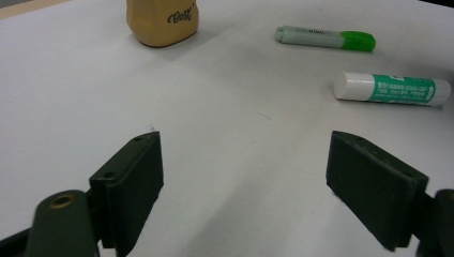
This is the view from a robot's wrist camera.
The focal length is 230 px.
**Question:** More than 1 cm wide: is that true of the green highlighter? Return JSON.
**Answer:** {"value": true}

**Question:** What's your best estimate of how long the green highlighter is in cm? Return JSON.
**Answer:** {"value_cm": 12.3}

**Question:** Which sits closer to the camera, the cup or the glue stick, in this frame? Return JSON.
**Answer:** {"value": "glue stick"}

